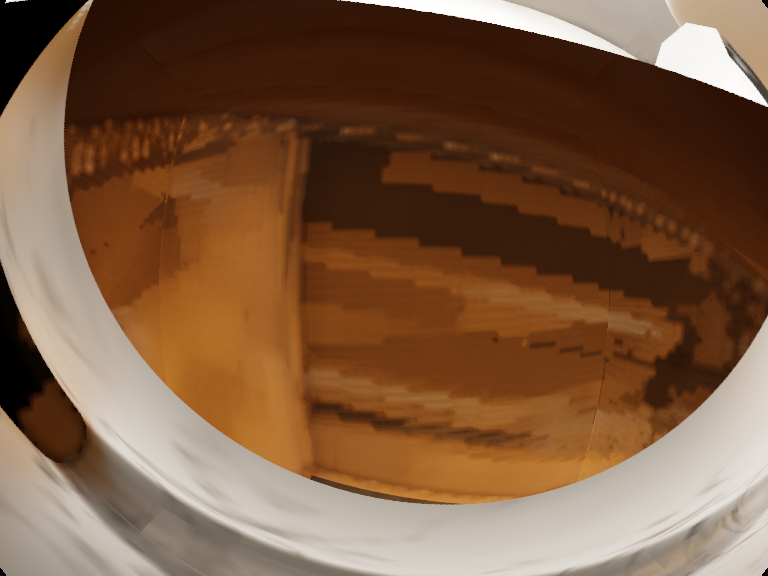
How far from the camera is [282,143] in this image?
0.545ft

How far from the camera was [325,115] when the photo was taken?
0.114 metres

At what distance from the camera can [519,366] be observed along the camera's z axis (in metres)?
0.233

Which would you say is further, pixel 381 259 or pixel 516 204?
pixel 381 259

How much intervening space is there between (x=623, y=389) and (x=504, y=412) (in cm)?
14.7

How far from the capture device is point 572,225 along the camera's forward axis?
169 mm

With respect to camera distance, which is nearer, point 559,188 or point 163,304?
point 163,304

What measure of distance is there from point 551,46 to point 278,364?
271 millimetres

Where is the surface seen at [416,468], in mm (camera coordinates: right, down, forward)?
(46, 254, 346)

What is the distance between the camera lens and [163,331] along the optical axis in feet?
0.329

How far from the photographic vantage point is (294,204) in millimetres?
196

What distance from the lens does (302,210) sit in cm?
19.9

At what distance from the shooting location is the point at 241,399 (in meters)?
0.181

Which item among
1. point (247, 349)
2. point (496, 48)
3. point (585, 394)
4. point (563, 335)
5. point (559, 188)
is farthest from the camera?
point (585, 394)

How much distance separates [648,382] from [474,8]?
3.847 metres

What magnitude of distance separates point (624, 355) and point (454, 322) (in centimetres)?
18.7

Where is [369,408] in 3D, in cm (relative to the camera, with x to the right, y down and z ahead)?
(-1.6, 13.1, 29.2)

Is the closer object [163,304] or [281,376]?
[163,304]

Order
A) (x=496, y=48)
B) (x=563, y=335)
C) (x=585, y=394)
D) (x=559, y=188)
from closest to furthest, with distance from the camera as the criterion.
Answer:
1. (x=496, y=48)
2. (x=559, y=188)
3. (x=563, y=335)
4. (x=585, y=394)

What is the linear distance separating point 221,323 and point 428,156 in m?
0.163

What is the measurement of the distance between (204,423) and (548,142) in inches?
3.17

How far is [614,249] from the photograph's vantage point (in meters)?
0.168

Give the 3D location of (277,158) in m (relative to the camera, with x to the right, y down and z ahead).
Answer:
(-0.071, -0.086, 0.168)
